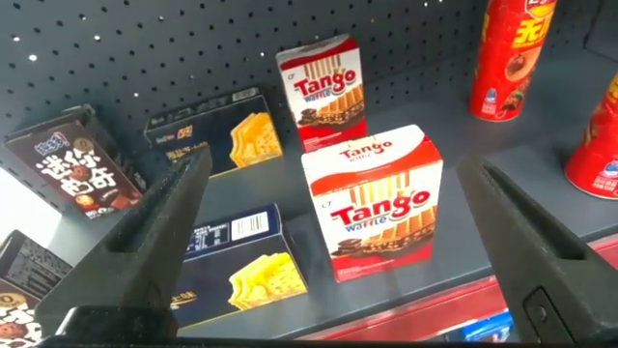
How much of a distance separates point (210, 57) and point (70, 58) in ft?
0.498

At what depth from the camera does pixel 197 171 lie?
0.110 m

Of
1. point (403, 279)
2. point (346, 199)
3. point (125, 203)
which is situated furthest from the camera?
point (125, 203)

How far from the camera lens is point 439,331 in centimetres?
31.0

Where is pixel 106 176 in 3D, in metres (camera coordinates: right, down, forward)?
(-0.262, -0.001, 0.414)

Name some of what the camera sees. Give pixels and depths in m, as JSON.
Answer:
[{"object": "brown box", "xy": [72, 159], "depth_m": 0.388}]

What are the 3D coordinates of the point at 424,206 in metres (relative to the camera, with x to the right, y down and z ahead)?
(0.093, 0.024, 0.263)

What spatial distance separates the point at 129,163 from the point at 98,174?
0.044m

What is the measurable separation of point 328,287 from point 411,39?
35.3 centimetres

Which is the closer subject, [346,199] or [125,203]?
[346,199]

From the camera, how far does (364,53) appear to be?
0.448 m

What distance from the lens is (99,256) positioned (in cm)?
7.6

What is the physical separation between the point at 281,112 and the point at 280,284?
10.30 inches

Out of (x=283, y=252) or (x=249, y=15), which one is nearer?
(x=283, y=252)

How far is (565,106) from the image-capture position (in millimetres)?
451

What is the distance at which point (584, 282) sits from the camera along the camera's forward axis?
2.78 inches

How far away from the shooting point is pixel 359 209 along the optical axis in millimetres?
246

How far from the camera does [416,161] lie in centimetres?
23.2
